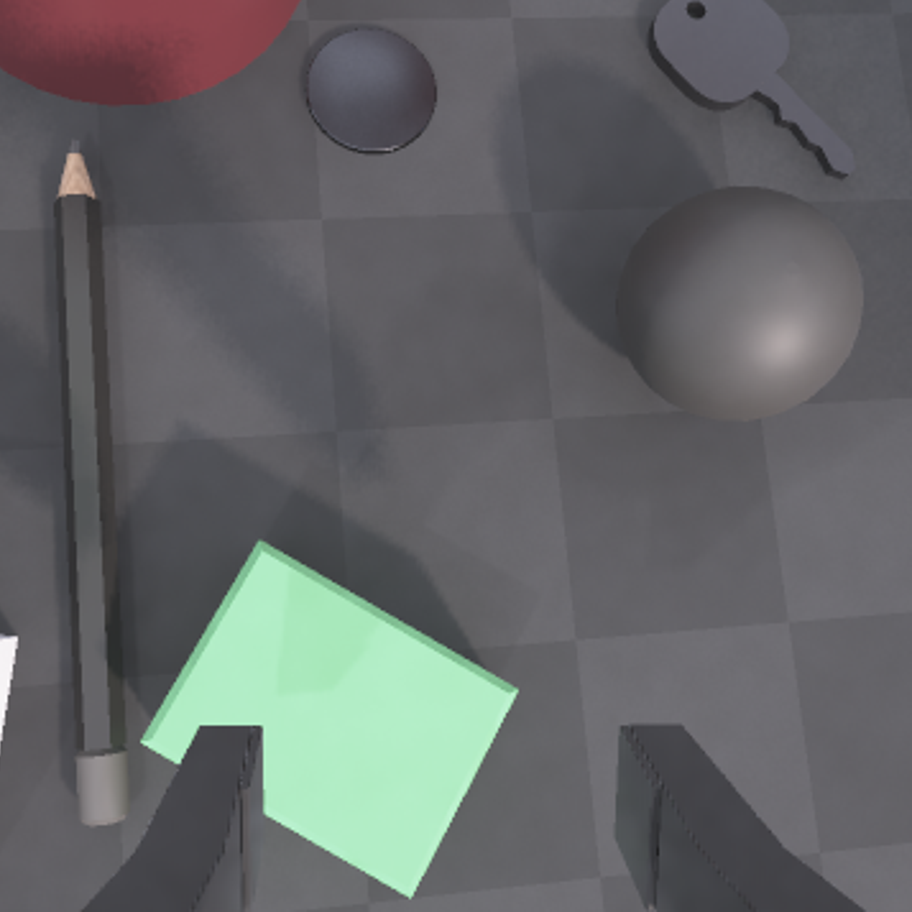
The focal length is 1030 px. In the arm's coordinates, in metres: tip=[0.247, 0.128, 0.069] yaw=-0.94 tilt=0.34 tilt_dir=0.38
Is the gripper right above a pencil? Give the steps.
Pencil: pixel (90, 501)
Going straight down, the gripper lands at: (412, 751)
Gap right in the picture ~ -0.052 m
Gap up in the picture ~ 0.039 m
Picture right, in the arm's axes = (cos(yaw), sin(yaw)) = (cos(-0.94), sin(-0.94)) = (0.590, -0.808)
Picture up, in the arm's axes = (-sin(yaw), cos(yaw)) = (0.808, 0.590)
Move = gap right * picture right + gap up * picture up = -0.052 * (0.590, -0.808) + 0.039 * (0.808, 0.590) = (0.001, 0.065) m
Goal = tip + move = (0.247, 0.128) + (0.001, 0.065) = (0.248, 0.193) m
Length of the move = sqrt(0.001**2 + 0.065**2) = 0.065 m
Lined up (within 0.02 m)? 0.065 >= 0.02, so no
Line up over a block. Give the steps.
Block: pixel (338, 714)
Going straight down, the gripper lands at: (412, 751)
Gap right in the picture ~ -0.012 m
Gap up in the picture ~ 0.006 m
Picture right, in the arm's axes = (cos(yaw), sin(yaw)) = (cos(-0.94), sin(-0.94)) = (0.590, -0.808)
Picture up, in the arm's axes = (-sin(yaw), cos(yaw)) = (0.808, 0.590)
Move = gap right * picture right + gap up * picture up = -0.012 * (0.590, -0.808) + 0.006 * (0.808, 0.590) = (-0.002, 0.013) m
Goal = tip + move = (0.247, 0.128) + (-0.002, 0.013) = (0.245, 0.141) m
Length of the move = sqrt((-0.002)**2 + 0.013**2) = 0.013 m
Lined up to begin with (within 0.02 m)? 0.013 < 0.02, so yes
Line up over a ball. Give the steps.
Ball: pixel (739, 302)
Going straight down, the gripper lands at: (412, 751)
Gap right in the picture ~ 0.048 m
Gap up in the picture ~ 0.068 m
Picture right, in the arm's axes = (cos(yaw), sin(yaw)) = (cos(-0.94), sin(-0.94)) = (0.590, -0.808)
Picture up, in the arm's axes = (-sin(yaw), cos(yaw)) = (0.808, 0.590)
Move = gap right * picture right + gap up * picture up = 0.048 * (0.590, -0.808) + 0.068 * (0.808, 0.590) = (0.083, 0.001) m
Goal = tip + move = (0.247, 0.128) + (0.083, 0.001) = (0.330, 0.129) m
Length of the move = sqrt(0.083**2 + 0.001**2) = 0.083 m
Lined up to begin with (within 0.02 m)? 0.083 >= 0.02, so no
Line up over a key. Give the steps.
Key: pixel (737, 60)
Going straight down, the gripper lands at: (412, 751)
Gap right in the picture ~ 0.068 m
Gap up in the picture ~ 0.127 m
Picture right, in the arm's axes = (cos(yaw), sin(yaw)) = (cos(-0.94), sin(-0.94)) = (0.590, -0.808)
Picture up, in the arm's axes = (-sin(yaw), cos(yaw)) = (0.808, 0.590)
Move = gap right * picture right + gap up * picture up = 0.068 * (0.590, -0.808) + 0.127 * (0.808, 0.590) = (0.143, 0.020) m
Goal = tip + move = (0.247, 0.128) + (0.143, 0.020) = (0.390, 0.148) m
Length of the move = sqrt(0.143**2 + 0.020**2) = 0.144 m
Lined up to begin with (within 0.02 m)? 0.144 >= 0.02, so no
